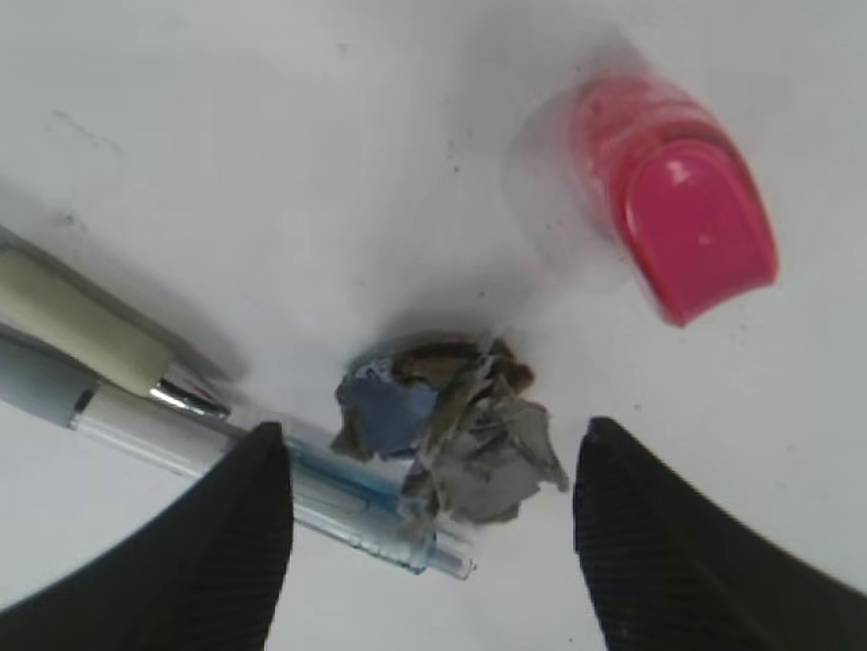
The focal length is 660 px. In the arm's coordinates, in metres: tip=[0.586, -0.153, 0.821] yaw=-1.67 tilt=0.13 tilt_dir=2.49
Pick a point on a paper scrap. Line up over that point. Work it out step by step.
Paper scrap: pixel (446, 426)
Spot straight below the gripper: (430, 439)
Error right in the image ≈ 0.004 m
Error up in the image ≈ 0.003 m
Image right, in the arm's axes = (cos(yaw), sin(yaw)) = (cos(-1.67), sin(-1.67)) = (-0.099, -0.995)
Image up, in the arm's axes = (-sin(yaw), cos(yaw)) = (0.995, -0.099)
Move = error right × image right + error up × image up = 0.004 × (-0.099, -0.995) + 0.003 × (0.995, -0.099) = (0.003, -0.004) m
New position = tip + move = (0.586, -0.153) + (0.003, -0.004) = (0.589, -0.157) m
Distance to move = √(0.003² + (-0.004)²) = 0.005 m
Already lined up (within 0.02 m)? 0.005 < 0.02, so yes
